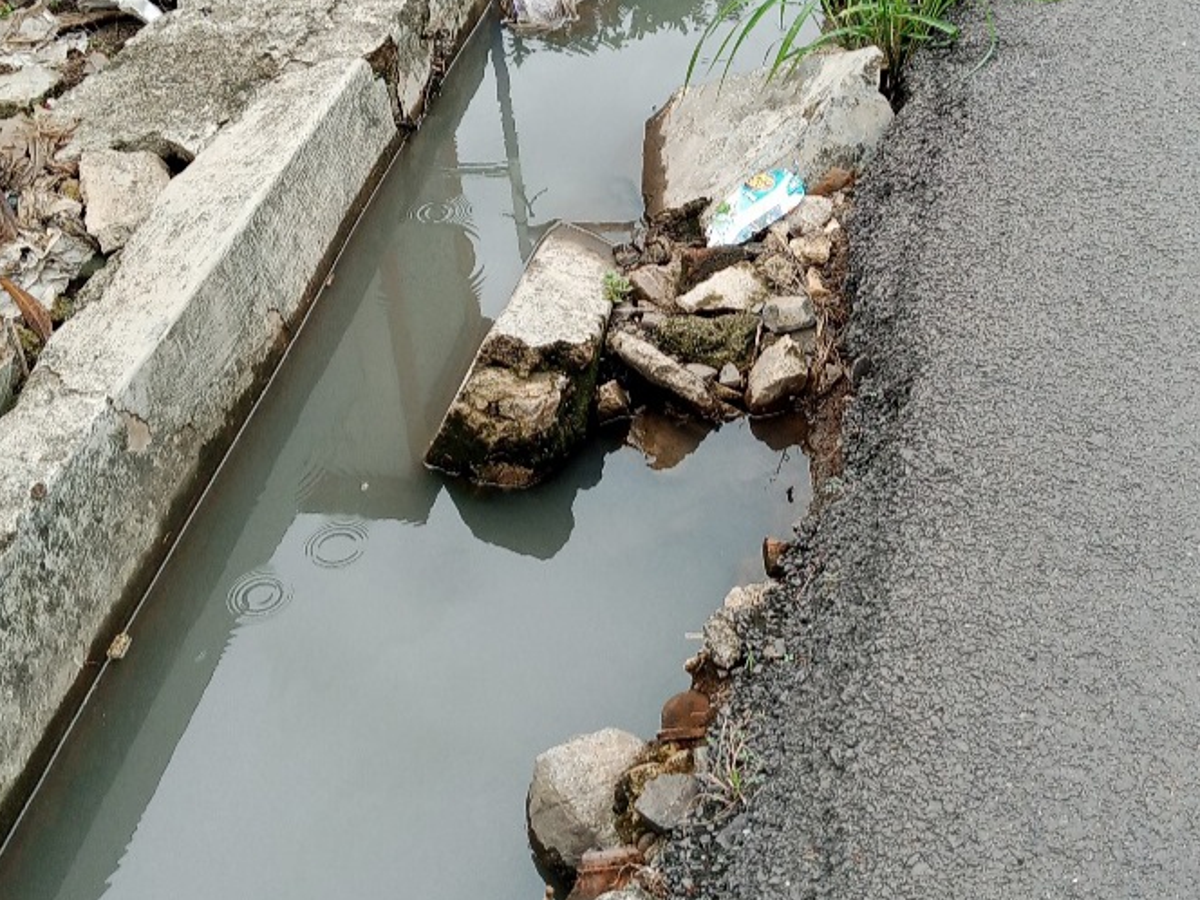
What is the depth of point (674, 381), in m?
3.346
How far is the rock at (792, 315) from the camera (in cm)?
328.7
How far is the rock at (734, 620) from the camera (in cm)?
258.4
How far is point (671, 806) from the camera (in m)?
2.279
